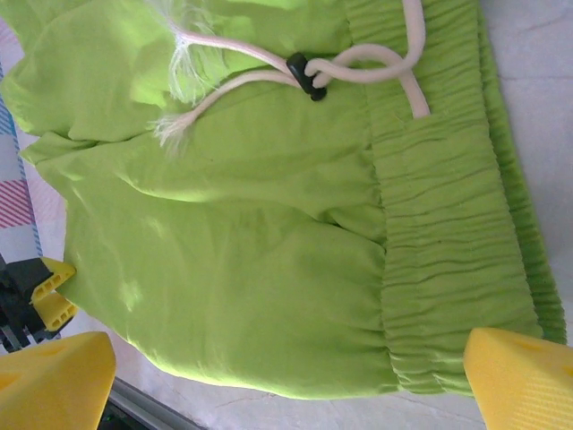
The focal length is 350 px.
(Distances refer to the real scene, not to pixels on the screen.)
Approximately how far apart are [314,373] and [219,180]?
13.4 centimetres

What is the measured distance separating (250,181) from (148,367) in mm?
305

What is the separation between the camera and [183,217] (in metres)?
0.28

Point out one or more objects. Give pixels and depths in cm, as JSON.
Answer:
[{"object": "gathered waistband", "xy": [448, 233], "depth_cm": 13.1}, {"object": "white drawstring", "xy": [360, 77], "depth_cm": 14.5}]

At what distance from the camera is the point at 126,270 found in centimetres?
35.6

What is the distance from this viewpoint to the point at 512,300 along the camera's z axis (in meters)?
0.11

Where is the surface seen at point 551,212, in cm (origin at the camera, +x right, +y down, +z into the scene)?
(10.3, -0.1, 13.3)

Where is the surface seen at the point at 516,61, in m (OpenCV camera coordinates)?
(0.089, -0.059, 0.133)

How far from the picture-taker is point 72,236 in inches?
17.42

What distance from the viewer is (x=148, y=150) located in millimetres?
283

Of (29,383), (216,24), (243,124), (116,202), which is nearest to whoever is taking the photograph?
(29,383)

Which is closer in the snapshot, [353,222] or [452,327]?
[452,327]

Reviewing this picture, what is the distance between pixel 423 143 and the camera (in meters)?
0.14

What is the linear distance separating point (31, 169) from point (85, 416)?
0.63m

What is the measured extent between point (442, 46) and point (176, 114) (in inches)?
7.12

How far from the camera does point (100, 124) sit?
327 millimetres

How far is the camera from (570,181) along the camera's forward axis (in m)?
0.13

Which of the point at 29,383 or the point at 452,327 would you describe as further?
the point at 452,327
